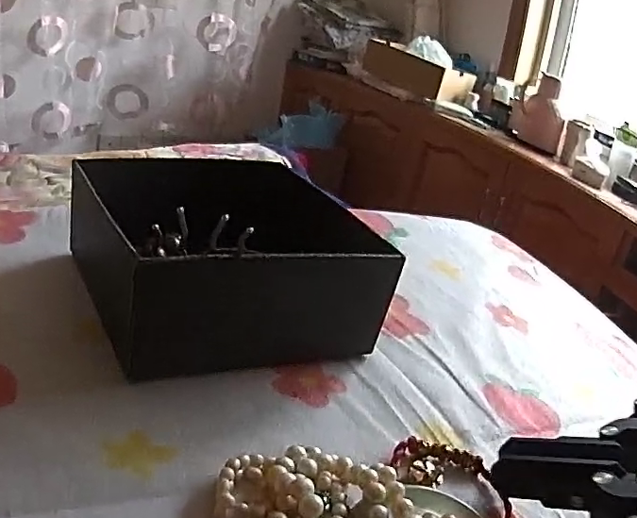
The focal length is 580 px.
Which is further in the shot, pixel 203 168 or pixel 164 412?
pixel 203 168

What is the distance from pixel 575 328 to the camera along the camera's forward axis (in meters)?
0.421

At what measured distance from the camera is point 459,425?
262mm

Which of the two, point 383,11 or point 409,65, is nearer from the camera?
point 409,65

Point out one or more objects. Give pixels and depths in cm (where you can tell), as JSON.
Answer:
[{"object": "black open box", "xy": [231, 293], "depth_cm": 22.6}, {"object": "red cord bracelet", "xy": [439, 459]}, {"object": "low wooden cabinet", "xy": [533, 180], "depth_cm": 150.7}]

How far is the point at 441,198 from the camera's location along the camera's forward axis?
5.833ft

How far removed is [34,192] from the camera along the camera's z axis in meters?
1.084

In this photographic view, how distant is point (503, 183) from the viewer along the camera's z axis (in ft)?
5.218

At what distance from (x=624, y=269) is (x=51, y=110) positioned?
6.086ft

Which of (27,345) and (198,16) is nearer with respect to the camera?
(27,345)

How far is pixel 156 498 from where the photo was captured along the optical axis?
6.81 inches

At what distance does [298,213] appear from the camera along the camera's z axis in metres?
0.339

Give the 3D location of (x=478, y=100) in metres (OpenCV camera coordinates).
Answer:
(0.581, -0.576, 1.956)

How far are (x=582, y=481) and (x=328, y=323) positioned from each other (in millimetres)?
129

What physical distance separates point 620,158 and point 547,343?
59.40 inches

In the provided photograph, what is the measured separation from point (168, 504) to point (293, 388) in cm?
9.0

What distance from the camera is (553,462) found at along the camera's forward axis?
0.201m

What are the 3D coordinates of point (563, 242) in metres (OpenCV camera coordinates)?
(0.645, -0.082, 1.436)
